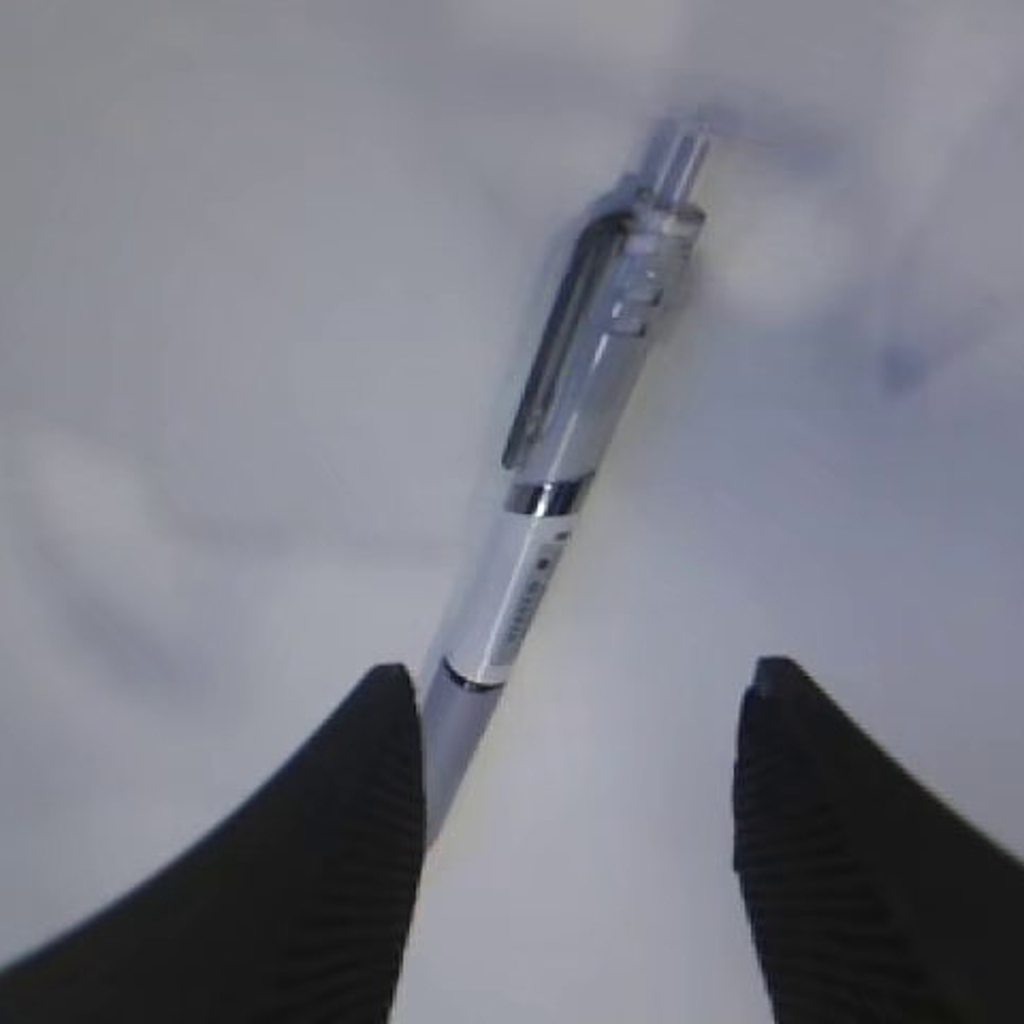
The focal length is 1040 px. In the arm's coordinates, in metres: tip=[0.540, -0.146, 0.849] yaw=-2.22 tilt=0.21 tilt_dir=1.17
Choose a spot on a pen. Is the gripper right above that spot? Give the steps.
Pen: at (568, 449)
Spot straight below the gripper: (633, 479)
Error right in the picture ≈ -0.009 m
Error up in the picture ≈ 0.008 m
Picture right, in the arm's axes = (cos(yaw), sin(yaw)) = (cos(-2.22), sin(-2.22)) = (-0.605, -0.797)
Picture up, in the arm's axes = (-sin(yaw), cos(yaw)) = (0.797, -0.605)
Move = error right × picture right + error up × picture up = -0.009 × (-0.605, -0.797) + 0.008 × (0.797, -0.605) = (0.012, 0.002) m
Goal = tip + move = (0.540, -0.146) + (0.012, 0.002) = (0.552, -0.144) m
Distance to move = √(0.012² + 0.002²) = 0.012 m
Lined up (within 0.02 m)? 0.012 < 0.02, so yes
